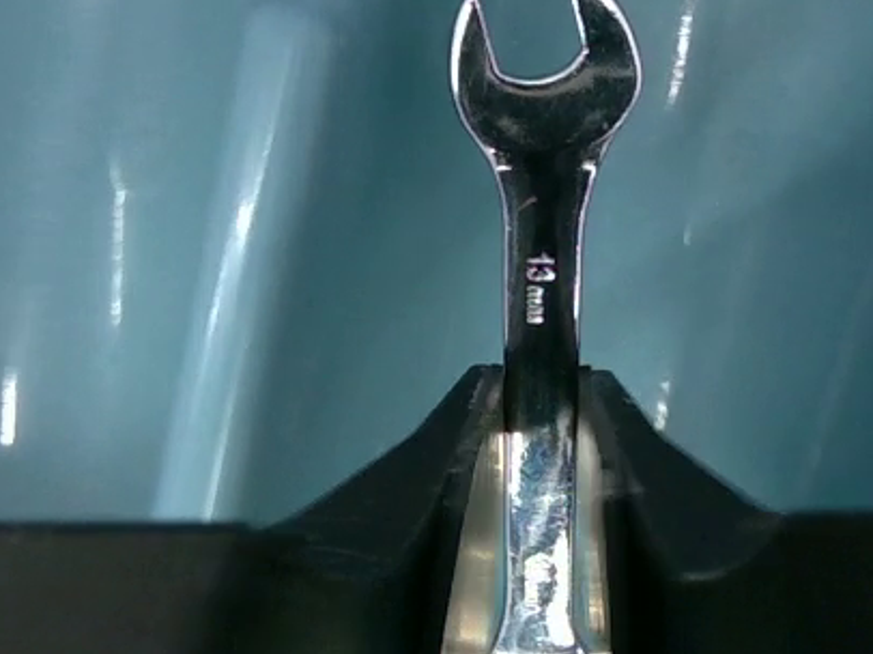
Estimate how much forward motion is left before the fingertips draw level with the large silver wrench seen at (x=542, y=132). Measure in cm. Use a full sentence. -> Ignoring sideways offset, the large silver wrench seen at (x=542, y=132) is ahead of the fingertips along the gripper's pointing direction by 1.2 centimetres.
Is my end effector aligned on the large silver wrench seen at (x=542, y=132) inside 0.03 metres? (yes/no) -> no
